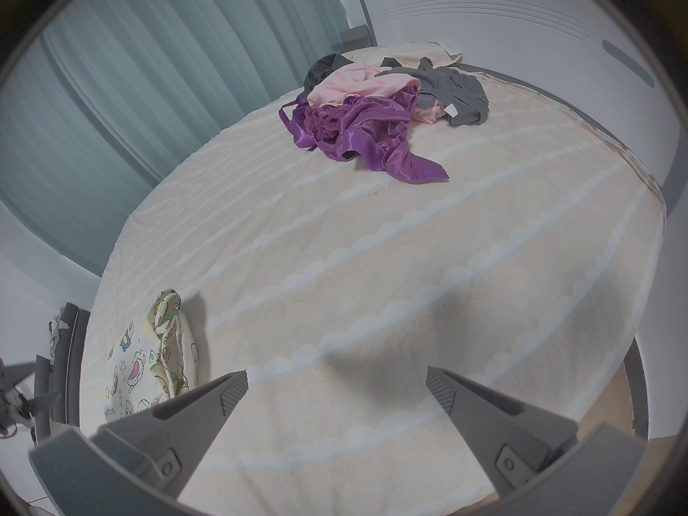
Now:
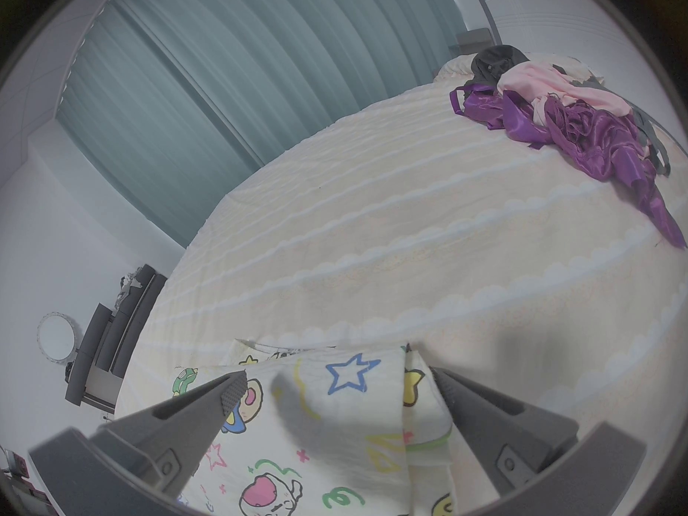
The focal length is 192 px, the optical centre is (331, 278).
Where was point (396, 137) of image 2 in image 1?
[239, 156]
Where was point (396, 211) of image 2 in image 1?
[211, 222]
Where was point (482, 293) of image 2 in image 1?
[226, 260]
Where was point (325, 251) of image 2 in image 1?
[178, 255]
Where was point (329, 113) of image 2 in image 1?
[217, 122]
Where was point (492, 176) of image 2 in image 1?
[265, 184]
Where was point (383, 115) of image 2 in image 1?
[247, 129]
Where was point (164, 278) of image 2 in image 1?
[87, 312]
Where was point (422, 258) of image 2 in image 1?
[211, 249]
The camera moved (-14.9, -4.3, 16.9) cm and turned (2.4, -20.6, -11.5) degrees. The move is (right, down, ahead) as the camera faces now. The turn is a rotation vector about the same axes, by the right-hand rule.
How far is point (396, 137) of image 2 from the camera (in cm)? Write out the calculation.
Match in image 1: (239, 156)
Lens distortion: too large to triangulate
Estimated depth ≈ 34.0 cm
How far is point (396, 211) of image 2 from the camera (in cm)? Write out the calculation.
Match in image 1: (211, 222)
Lens distortion: too large to triangulate
Estimated depth ≈ 20.6 cm
